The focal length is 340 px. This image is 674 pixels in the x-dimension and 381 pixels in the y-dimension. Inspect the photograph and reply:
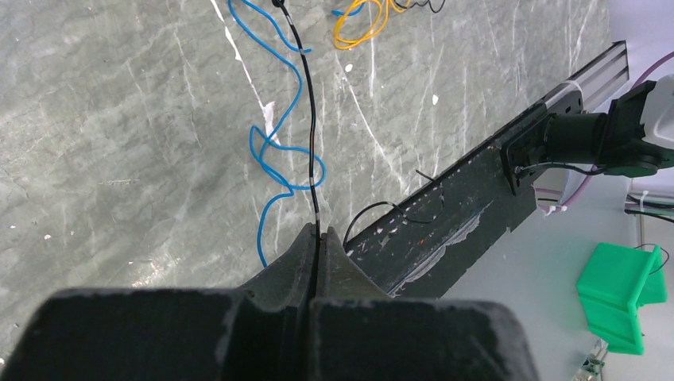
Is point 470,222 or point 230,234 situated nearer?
point 230,234

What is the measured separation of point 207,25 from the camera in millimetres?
222

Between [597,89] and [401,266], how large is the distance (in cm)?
46.4

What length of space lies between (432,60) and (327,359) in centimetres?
35.1

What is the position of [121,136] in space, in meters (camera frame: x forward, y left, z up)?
(0.203, 0.129, 0.033)

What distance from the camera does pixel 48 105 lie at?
0.603 feet

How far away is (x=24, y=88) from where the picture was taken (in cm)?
17.8

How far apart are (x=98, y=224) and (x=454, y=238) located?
0.324 meters

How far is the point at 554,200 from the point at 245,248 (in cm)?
45.0

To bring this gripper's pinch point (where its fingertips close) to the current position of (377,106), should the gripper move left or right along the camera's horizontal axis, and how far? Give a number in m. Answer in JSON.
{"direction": "right", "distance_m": 0.043}

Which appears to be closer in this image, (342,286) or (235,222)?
(342,286)

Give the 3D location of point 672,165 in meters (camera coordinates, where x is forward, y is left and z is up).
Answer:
(0.340, -0.337, 0.027)

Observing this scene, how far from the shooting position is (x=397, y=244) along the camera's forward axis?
1.098 ft

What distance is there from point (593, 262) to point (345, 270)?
2.152ft

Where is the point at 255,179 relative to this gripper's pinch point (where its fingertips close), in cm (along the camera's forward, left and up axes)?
(10.2, 5.3, 2.7)

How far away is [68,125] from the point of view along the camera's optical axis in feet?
0.621

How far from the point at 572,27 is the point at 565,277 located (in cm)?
37.6

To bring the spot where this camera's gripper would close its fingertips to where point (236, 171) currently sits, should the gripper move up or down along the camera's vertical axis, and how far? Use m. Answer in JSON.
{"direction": "up", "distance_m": 0.033}

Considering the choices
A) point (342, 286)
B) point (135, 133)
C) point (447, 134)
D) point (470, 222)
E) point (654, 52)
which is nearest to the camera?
point (342, 286)

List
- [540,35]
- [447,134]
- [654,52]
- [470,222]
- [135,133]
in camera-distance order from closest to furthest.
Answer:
[135,133], [447,134], [470,222], [540,35], [654,52]

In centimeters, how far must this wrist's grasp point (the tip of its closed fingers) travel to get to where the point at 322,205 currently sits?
13.6

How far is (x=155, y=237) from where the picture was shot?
219 mm

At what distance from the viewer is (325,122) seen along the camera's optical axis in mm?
278

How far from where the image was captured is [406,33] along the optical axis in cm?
31.4

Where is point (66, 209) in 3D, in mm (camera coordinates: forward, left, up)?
(193, 153, -10)

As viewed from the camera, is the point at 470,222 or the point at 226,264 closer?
the point at 226,264

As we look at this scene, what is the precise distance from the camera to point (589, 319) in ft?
1.962
